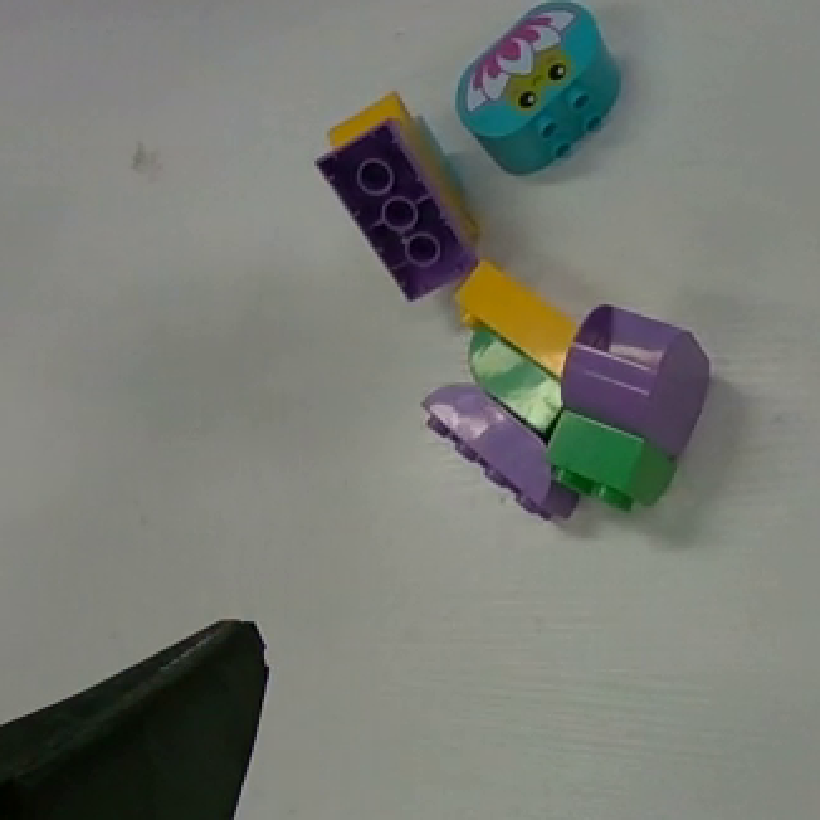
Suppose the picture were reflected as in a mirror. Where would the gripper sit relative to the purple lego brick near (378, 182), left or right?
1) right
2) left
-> 2
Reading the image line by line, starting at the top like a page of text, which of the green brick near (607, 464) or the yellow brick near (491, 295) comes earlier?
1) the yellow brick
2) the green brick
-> 1
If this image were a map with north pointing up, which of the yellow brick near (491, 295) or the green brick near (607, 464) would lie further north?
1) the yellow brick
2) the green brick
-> 1
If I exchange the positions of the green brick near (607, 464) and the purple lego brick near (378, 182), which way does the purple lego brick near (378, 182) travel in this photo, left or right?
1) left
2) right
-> 2
